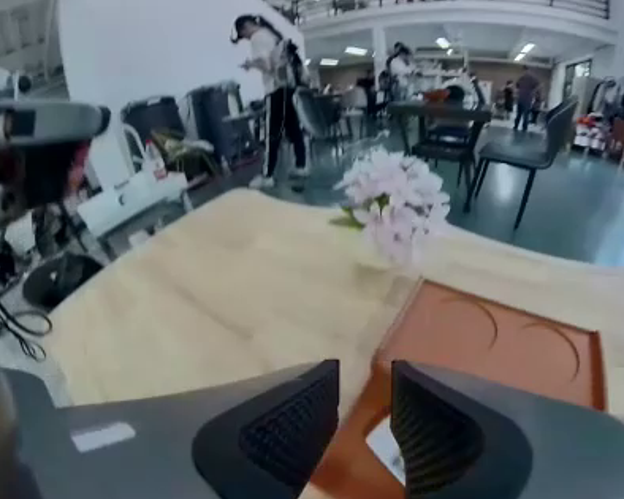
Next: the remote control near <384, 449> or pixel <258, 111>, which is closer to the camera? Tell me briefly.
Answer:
The remote control near <384, 449>, I think.
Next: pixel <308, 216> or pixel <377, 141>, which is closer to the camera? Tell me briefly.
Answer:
Pixel <308, 216>, I think.
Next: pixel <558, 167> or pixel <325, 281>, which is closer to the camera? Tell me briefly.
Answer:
Pixel <325, 281>, I think.
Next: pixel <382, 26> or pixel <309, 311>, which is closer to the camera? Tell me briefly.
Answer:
Pixel <309, 311>, I think.
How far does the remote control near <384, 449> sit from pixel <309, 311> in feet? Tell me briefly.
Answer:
roughly 0.8 feet
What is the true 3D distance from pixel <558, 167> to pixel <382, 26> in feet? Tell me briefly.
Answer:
Looks like 14.9 feet.
